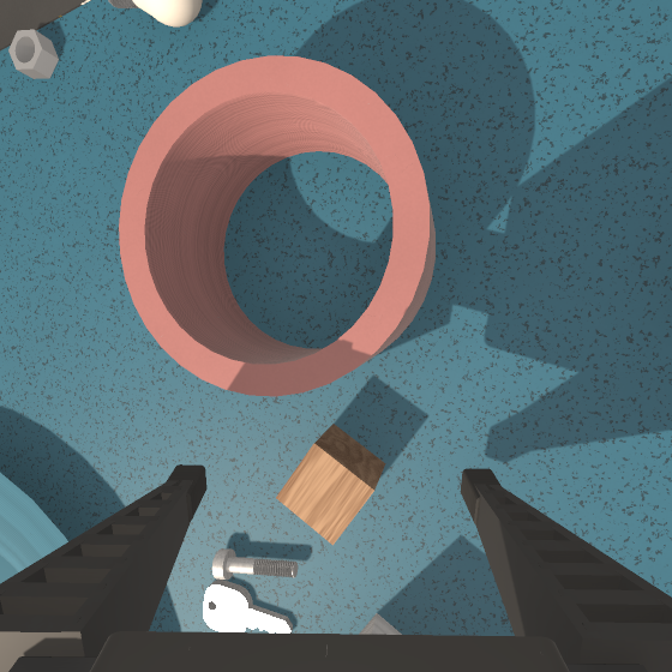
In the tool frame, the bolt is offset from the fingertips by 1.3 inches to the left, 2.0 inches down and 0.6 inches forward.
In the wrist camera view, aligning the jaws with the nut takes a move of 5.4 inches to the left and 6.2 inches up.
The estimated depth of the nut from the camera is 7.6 inches.
